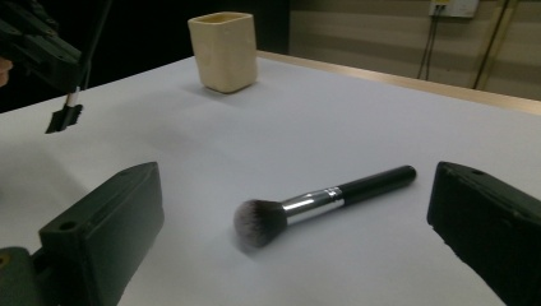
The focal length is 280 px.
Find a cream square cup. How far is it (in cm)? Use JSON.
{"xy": [222, 31], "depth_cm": 39.4}
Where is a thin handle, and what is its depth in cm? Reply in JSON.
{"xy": [384, 181], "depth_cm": 23.6}
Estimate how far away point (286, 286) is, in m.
0.18
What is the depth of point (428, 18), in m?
1.24
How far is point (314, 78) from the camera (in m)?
0.48
